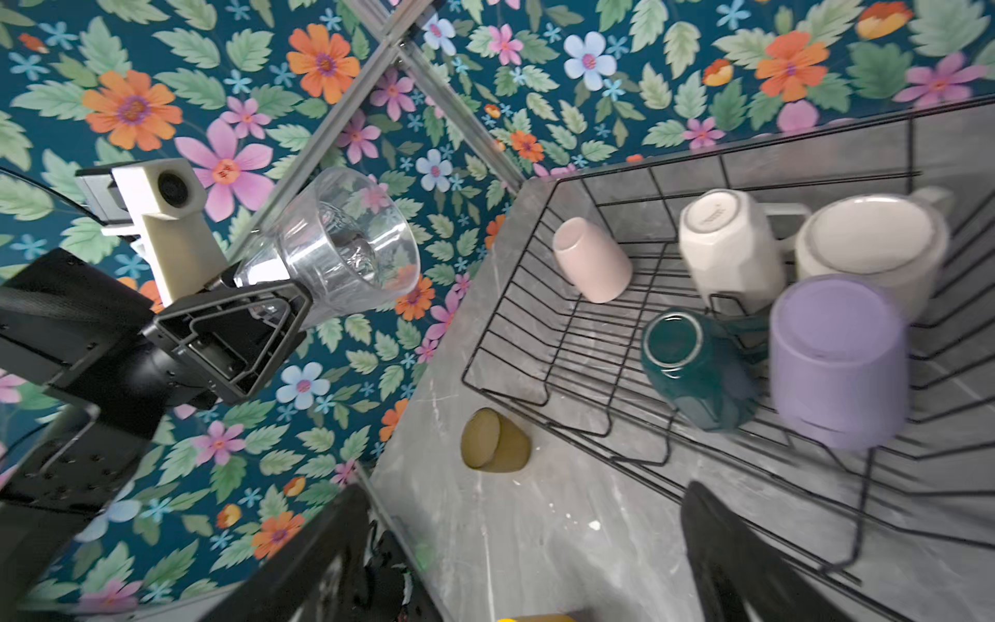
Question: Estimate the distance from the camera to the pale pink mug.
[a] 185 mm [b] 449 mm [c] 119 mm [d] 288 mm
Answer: b

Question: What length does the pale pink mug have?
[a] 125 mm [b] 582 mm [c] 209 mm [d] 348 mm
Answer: a

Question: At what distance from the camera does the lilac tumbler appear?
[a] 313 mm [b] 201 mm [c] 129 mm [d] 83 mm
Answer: b

